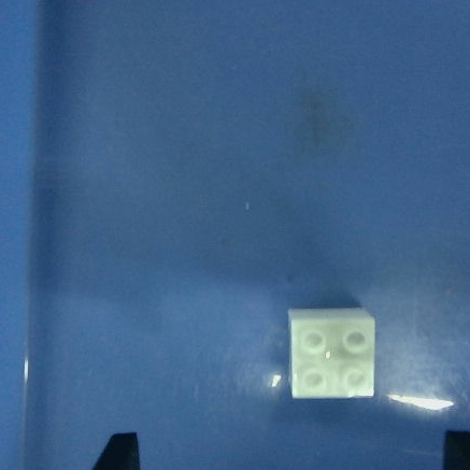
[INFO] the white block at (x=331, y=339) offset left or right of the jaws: Right 0.018 m.
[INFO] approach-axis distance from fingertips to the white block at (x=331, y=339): 0.041 m.
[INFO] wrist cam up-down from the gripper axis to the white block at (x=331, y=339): Up 0.022 m.
